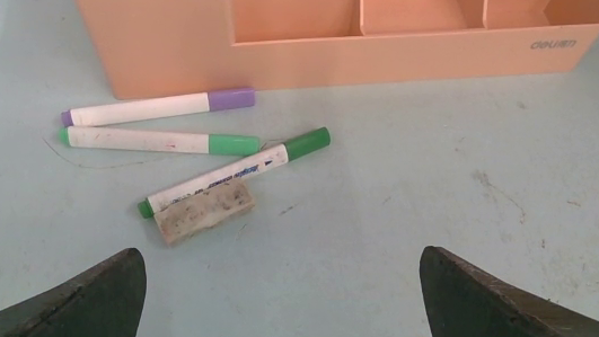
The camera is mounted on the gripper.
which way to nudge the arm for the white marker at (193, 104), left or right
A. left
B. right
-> A.
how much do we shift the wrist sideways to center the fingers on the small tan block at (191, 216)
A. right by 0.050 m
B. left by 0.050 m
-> B.
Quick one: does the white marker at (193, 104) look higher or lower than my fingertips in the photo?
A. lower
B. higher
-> B.
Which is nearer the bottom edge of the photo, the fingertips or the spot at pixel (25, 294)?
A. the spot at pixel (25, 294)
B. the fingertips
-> A.
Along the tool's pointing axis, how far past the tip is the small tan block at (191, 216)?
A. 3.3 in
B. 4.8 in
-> A.
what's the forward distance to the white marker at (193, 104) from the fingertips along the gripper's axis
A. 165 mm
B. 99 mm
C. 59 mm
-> A.
